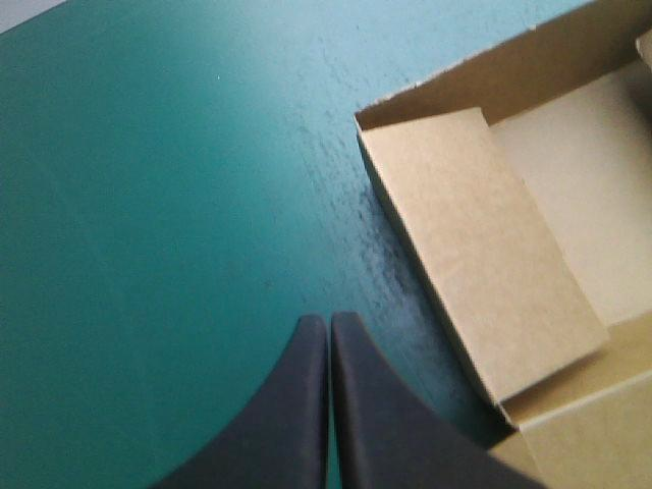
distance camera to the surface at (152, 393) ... 400 millimetres
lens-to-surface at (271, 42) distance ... 457 millimetres
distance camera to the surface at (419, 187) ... 298 millimetres
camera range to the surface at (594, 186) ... 375 millimetres
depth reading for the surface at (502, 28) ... 422 millimetres
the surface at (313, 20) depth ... 455 millimetres
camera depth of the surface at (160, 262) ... 425 millimetres
